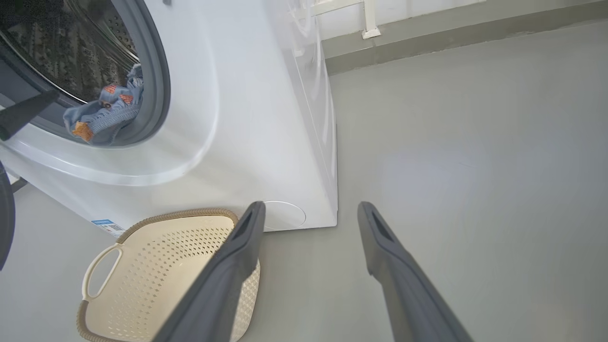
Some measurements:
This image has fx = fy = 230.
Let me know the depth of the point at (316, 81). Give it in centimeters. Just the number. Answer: 37.3
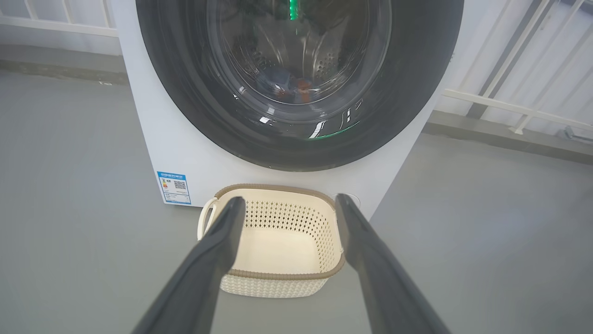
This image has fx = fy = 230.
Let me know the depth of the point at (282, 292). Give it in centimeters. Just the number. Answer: 39.7
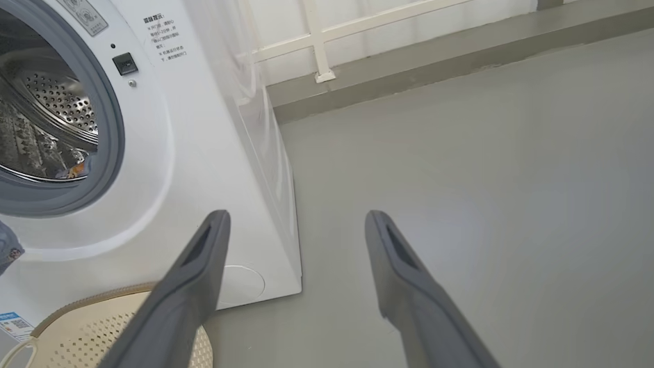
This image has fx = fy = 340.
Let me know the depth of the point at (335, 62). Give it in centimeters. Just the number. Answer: 110.7
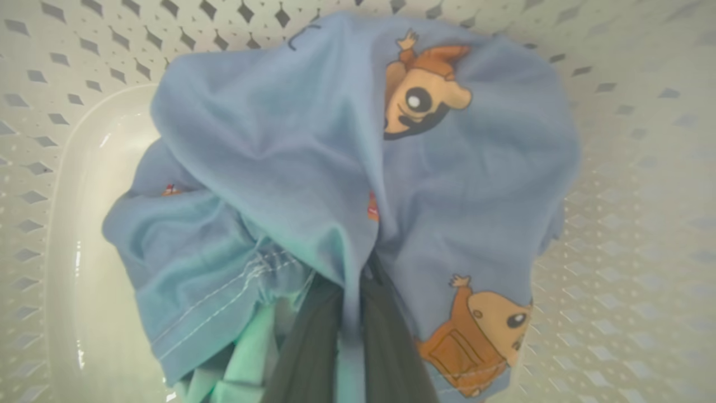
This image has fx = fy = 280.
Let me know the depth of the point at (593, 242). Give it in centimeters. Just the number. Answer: 11.2
